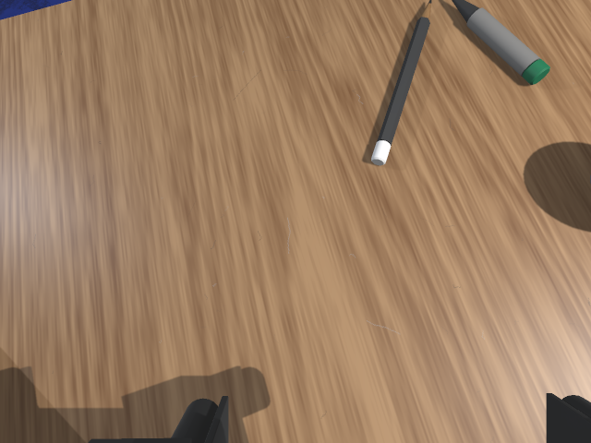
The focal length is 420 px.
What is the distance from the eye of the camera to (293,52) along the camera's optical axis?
1.024ft

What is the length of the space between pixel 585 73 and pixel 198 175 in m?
0.27

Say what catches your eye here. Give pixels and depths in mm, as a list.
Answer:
- marker [503,42]: 282 mm
- pencil [402,89]: 281 mm

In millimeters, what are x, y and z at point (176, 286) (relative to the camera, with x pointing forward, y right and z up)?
(255, -72, -40)

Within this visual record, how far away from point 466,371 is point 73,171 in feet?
0.92

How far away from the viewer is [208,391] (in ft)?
0.76

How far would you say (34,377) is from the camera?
9.59 inches

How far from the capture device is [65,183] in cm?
28.9

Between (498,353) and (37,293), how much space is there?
10.78 inches

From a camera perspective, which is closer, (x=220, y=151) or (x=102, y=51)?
(x=220, y=151)

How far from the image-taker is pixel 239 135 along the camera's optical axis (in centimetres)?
29.0

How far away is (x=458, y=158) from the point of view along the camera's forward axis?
0.27 m

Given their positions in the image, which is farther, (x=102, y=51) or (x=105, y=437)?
(x=102, y=51)

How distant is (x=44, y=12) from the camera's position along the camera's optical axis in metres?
0.35

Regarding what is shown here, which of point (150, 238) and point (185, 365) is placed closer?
point (185, 365)

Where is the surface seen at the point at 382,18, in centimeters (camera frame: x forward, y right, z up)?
(31.5, 6.6, 15.2)

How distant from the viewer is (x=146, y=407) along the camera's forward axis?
23.2 centimetres

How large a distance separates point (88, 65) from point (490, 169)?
30.4 centimetres
